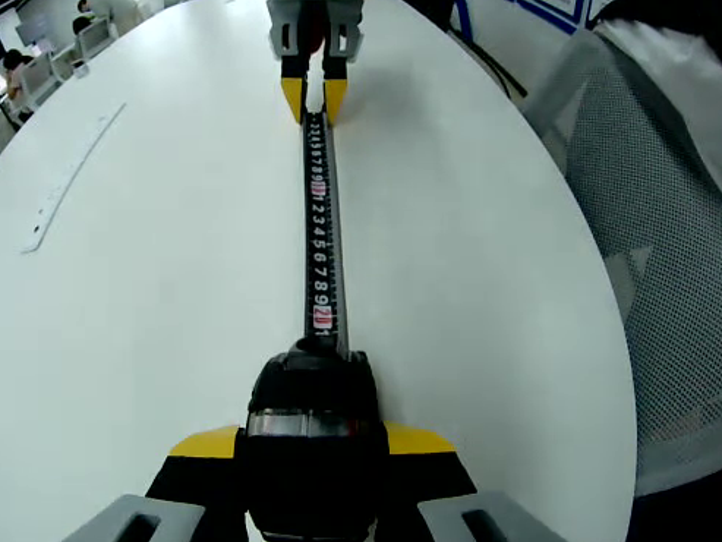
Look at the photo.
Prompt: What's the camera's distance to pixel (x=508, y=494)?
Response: Approx. 134 mm

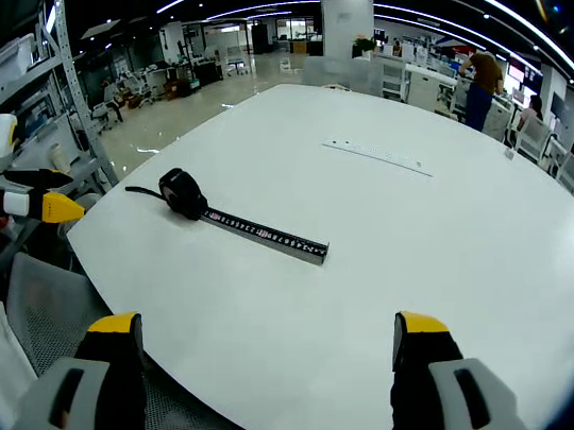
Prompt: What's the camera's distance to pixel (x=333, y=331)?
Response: Approx. 247 mm

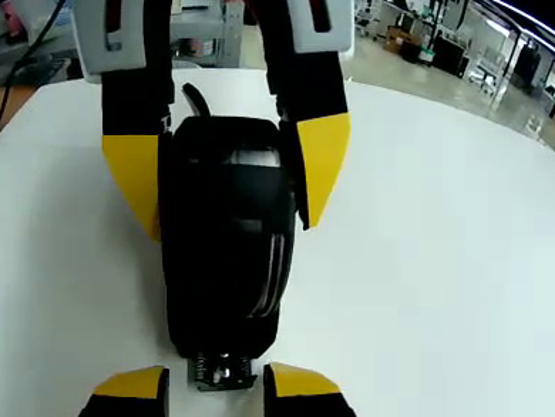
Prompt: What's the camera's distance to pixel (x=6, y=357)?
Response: Approx. 90 mm

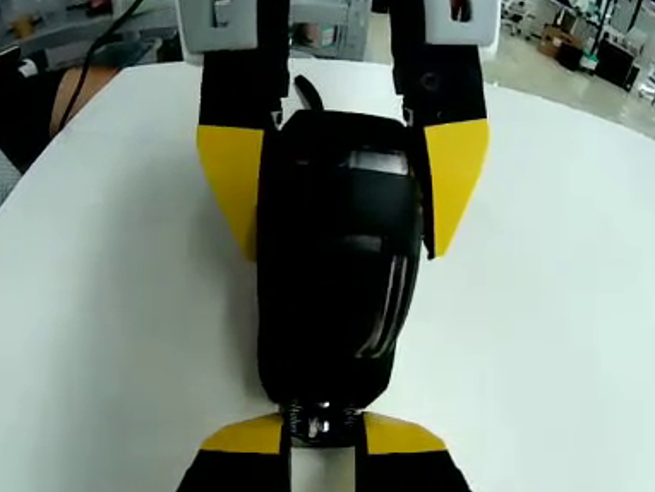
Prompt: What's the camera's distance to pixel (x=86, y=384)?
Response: Approx. 121 mm

